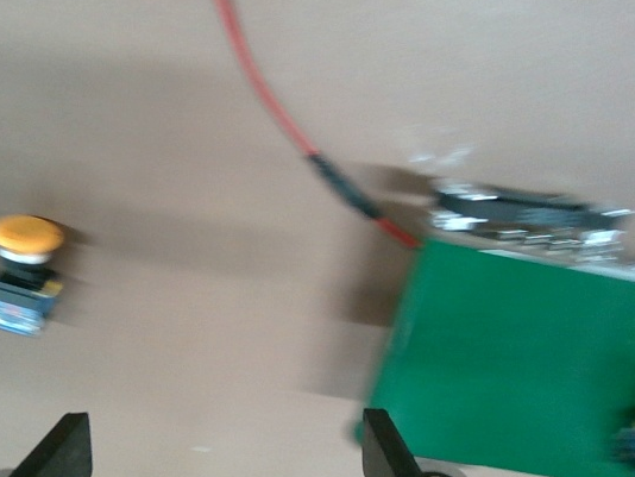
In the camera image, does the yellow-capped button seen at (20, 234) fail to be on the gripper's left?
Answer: no
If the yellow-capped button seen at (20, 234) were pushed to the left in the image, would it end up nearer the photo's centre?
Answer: no
